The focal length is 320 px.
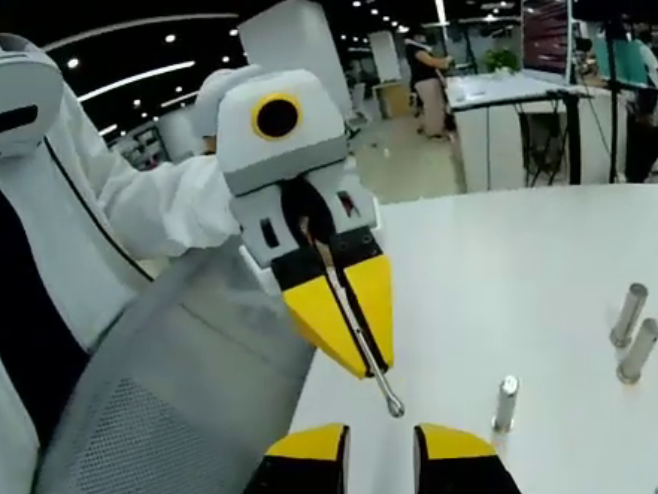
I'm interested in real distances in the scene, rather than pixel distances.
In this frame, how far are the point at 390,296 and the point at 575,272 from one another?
309 mm

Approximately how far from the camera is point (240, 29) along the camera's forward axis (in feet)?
14.296

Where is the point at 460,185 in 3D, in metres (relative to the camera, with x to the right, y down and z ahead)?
(1.047, -0.520, 2.396)

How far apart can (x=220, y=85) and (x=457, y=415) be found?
0.296 m

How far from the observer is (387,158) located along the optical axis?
3.629 meters

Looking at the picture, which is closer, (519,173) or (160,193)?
(160,193)

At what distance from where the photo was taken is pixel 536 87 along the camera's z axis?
479 mm

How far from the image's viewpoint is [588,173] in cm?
143.6

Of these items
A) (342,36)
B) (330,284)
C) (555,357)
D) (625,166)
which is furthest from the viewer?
(342,36)

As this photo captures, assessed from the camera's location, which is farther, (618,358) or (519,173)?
(519,173)

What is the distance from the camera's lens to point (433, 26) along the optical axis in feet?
13.432

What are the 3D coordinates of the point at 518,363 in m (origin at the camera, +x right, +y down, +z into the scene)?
(0.169, 0.101, 0.234)

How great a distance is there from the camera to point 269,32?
4.336m

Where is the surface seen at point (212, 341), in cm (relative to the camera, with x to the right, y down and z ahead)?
(-12.4, 9.5, 30.8)

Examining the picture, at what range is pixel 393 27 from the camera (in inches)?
174.58

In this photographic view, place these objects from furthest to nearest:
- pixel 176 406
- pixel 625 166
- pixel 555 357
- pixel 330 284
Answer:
1. pixel 625 166
2. pixel 176 406
3. pixel 555 357
4. pixel 330 284

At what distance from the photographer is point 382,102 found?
5.094 metres

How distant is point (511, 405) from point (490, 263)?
22.9 centimetres

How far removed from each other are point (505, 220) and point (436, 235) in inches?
4.39

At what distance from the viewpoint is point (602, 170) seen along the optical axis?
1346 mm

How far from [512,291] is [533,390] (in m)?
0.130

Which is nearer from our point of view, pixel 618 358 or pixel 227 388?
pixel 618 358

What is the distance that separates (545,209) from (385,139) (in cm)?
430.8
